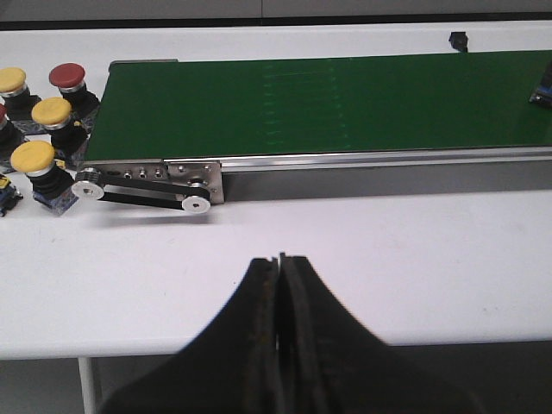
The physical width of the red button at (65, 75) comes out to 37 millimeters.
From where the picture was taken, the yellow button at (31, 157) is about 396 millimeters away.
